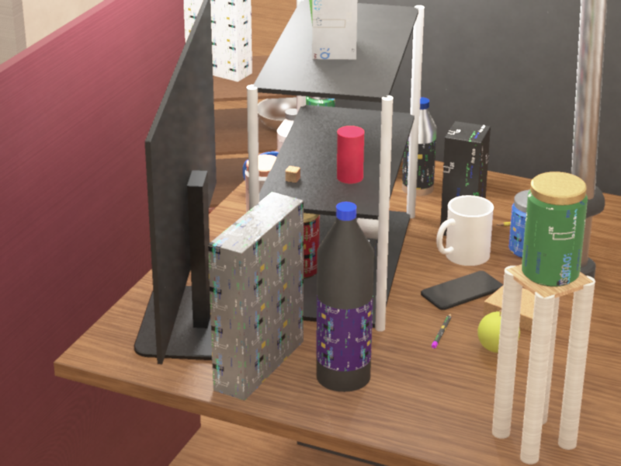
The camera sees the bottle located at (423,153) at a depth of 2.89m.
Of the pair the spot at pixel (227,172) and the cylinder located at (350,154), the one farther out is the spot at pixel (227,172).
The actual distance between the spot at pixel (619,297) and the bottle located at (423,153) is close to 0.51m.
